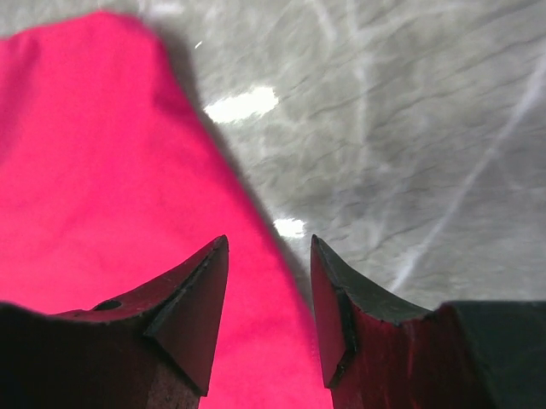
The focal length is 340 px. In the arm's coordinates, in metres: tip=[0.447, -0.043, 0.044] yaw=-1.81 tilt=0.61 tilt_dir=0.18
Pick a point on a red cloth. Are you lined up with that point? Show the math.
Red cloth: pixel (118, 185)
Going straight down, the gripper lands at: (286, 220)
Error right in the picture ≈ -0.098 m
Error up in the picture ≈ 0.013 m
Picture right, in the arm's axes = (cos(yaw), sin(yaw)) = (cos(-1.81), sin(-1.81)) = (-0.237, -0.972)
Picture up, in the arm's axes = (-sin(yaw), cos(yaw)) = (0.972, -0.237)
Move = error right × picture right + error up × picture up = -0.098 × (-0.237, -0.972) + 0.013 × (0.972, -0.237) = (0.036, 0.092) m
Target = tip + move = (0.447, -0.043) + (0.036, 0.092) = (0.483, 0.049) m
Distance to move = √(0.036² + 0.092²) = 0.099 m
Lined up (within 0.02 m)? 0.099 ≥ 0.02, so no
